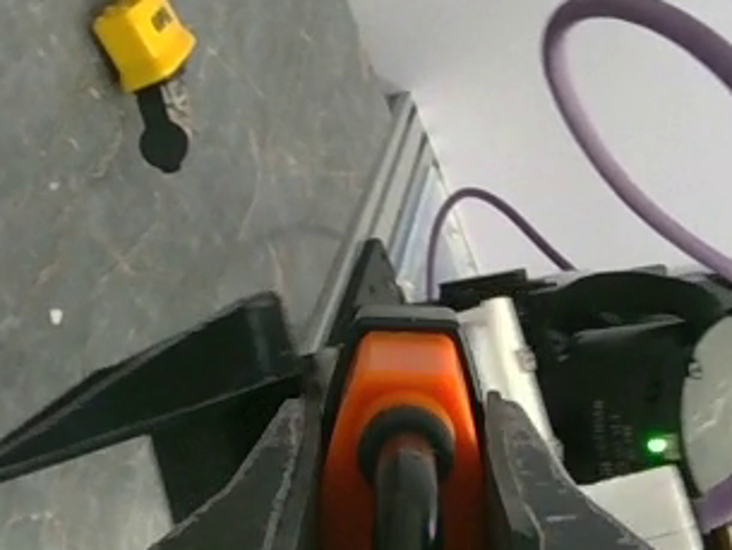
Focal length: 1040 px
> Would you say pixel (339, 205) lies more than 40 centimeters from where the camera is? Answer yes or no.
yes
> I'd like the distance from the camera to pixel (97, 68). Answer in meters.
0.481 meters
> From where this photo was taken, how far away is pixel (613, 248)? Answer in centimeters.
96.7 centimeters
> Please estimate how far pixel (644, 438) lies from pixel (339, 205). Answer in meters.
0.470 meters
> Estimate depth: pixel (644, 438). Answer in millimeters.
279 millimeters
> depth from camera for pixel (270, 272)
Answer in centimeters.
61.0 centimeters
